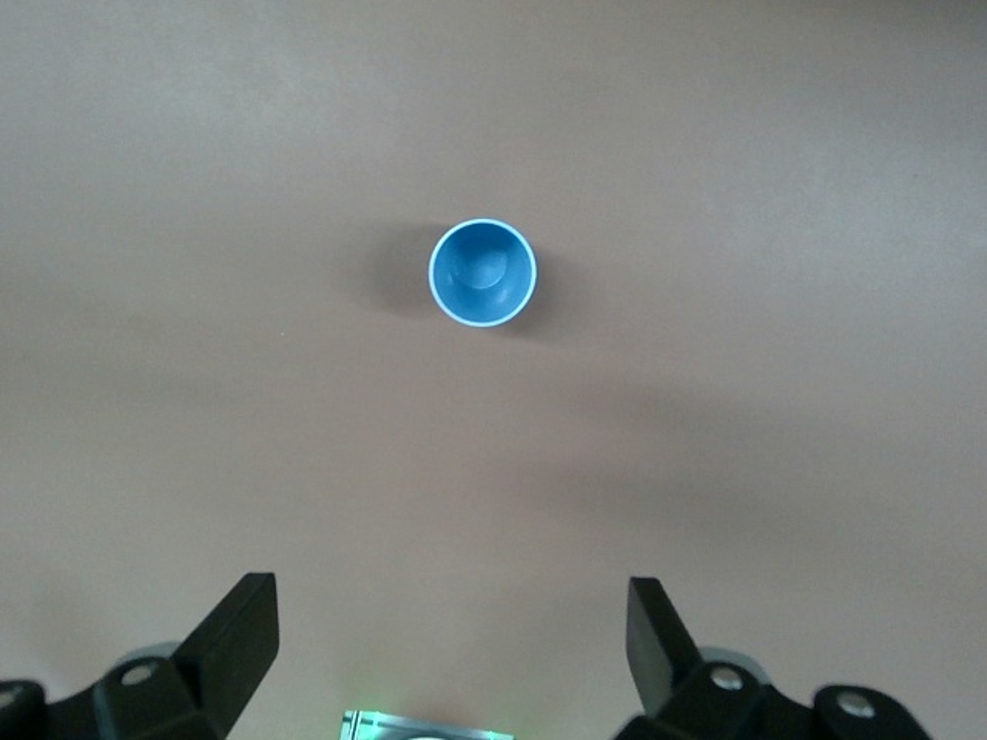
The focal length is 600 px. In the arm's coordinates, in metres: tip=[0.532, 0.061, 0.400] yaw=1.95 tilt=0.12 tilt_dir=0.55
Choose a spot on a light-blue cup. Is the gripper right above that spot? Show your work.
Light-blue cup: at (481, 265)
Where the gripper would land: (472, 337)
Error right in the image ≈ 0.010 m
Error up in the image ≈ 0.065 m
Image right, in the arm's axes = (cos(yaw), sin(yaw)) = (cos(1.95), sin(1.95)) = (-0.370, 0.929)
Image up, in the arm's axes = (-sin(yaw), cos(yaw)) = (-0.929, -0.370)
Move = error right · image right + error up · image up = 0.010 · (-0.370, 0.929) + 0.065 · (-0.929, -0.370) = (-0.064, -0.015) m
Target = tip + move = (0.532, 0.061) + (-0.064, -0.015) = (0.468, 0.046) m
Length of the move = √((-0.064)² + (-0.015)²) = 0.066 m
Lined up (within 0.02 m)? 0.066 ≥ 0.02, so no
